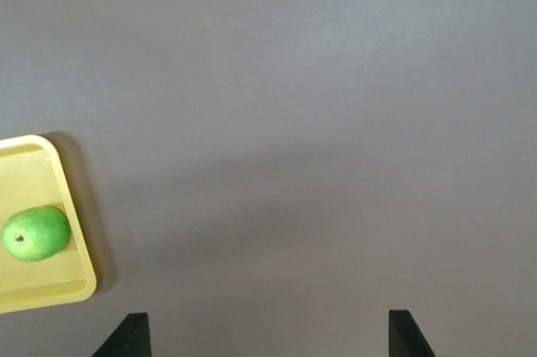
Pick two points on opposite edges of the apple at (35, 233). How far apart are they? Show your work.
Actual span ≈ 7.7 cm
Opposite edges: (27, 208), (44, 259)
Apparent span = √((44 - 27)² + (259 - 208)²) = 54 px
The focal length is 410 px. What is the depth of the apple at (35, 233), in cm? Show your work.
Depth = focal length · actual span / apparent span = 410 · 7.7 / 54 = 58.5 cm
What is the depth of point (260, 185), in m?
0.60
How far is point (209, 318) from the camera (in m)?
0.65
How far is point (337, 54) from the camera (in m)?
0.55
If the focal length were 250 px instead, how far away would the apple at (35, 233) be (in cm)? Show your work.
Depth = focal length · actual span / apparent span = 250 · 7.7 / 54 = 35.6 cm
